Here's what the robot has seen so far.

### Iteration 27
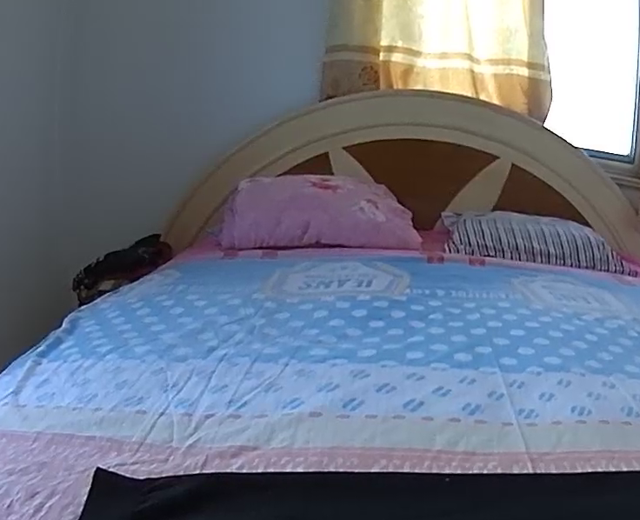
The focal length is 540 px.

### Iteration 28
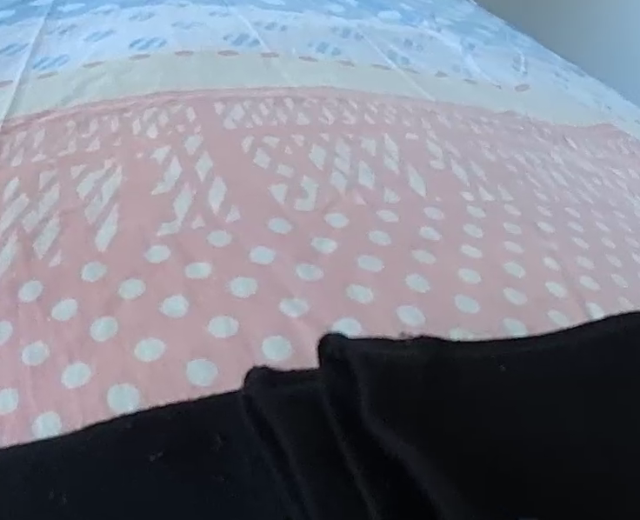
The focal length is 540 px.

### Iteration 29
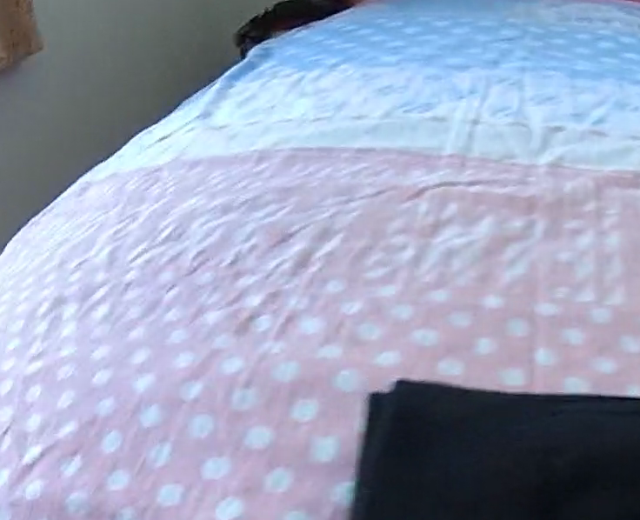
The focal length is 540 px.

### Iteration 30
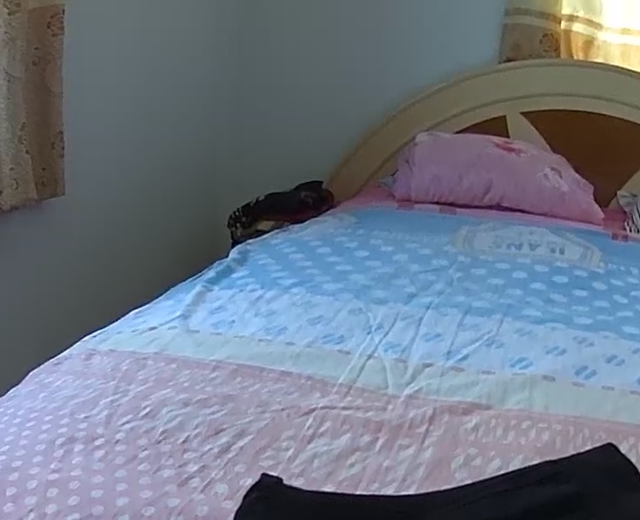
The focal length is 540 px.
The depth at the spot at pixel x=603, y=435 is 0.41 m.
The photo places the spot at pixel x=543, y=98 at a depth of 1.72 m.
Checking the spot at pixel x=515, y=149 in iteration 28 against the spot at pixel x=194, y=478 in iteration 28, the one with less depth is the spot at pixel x=194, y=478 in iteration 28.
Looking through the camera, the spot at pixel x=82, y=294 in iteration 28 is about 0.17 m away.
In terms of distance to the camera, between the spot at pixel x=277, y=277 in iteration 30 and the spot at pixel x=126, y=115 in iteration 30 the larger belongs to the spot at pixel x=126, y=115 in iteration 30.
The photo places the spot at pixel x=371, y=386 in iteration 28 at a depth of 0.12 m.
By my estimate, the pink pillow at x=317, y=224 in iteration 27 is 1.59 m from the camera.
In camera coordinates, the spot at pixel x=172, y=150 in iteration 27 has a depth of 2.11 m.
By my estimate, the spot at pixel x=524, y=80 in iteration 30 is 1.74 m from the camera.
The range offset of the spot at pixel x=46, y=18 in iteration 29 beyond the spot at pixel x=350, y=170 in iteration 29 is 0.79 m.
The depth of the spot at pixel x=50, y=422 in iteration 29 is 0.21 m.
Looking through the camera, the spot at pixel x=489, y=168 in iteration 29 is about 0.33 m away.
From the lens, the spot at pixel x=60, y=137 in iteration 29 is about 1.24 m away.
